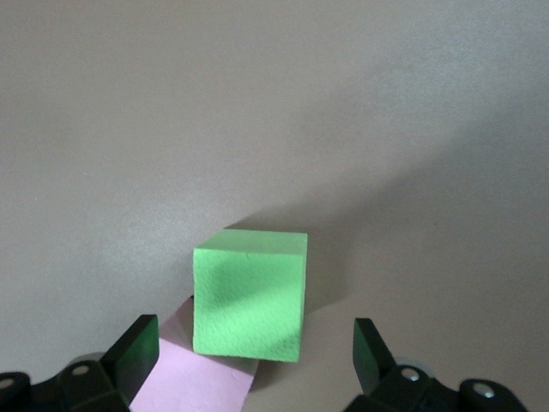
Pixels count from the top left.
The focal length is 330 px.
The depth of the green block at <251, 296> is 179 mm.
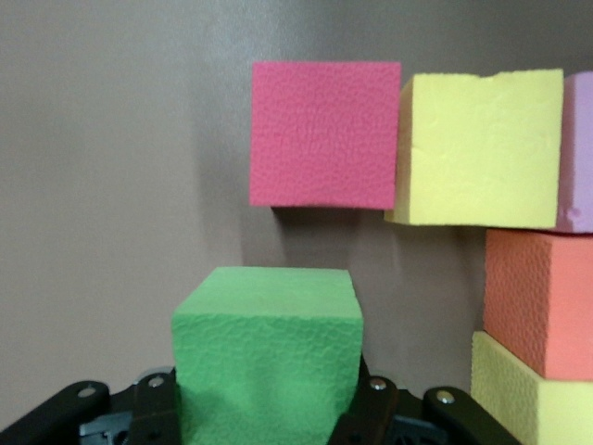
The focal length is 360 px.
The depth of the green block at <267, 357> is 108 mm.
